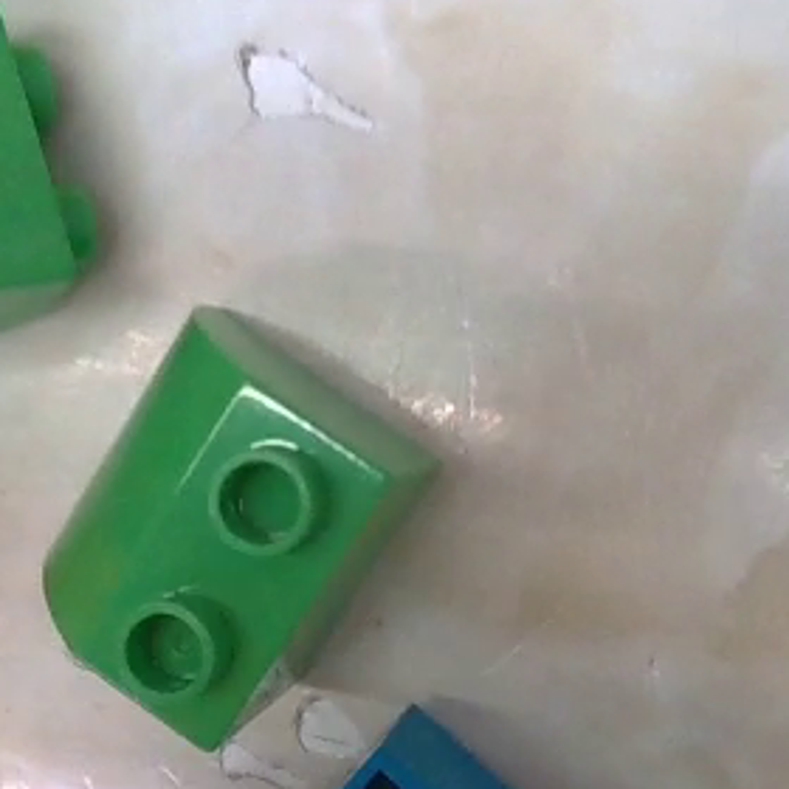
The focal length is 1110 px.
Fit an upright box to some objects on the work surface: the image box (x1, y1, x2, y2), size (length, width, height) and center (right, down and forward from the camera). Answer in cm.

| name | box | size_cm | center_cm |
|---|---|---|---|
| green toy brick | [45, 310, 437, 750] | [3.2, 2.7, 3.3] | [-1.5, 1.3, 11.1] |

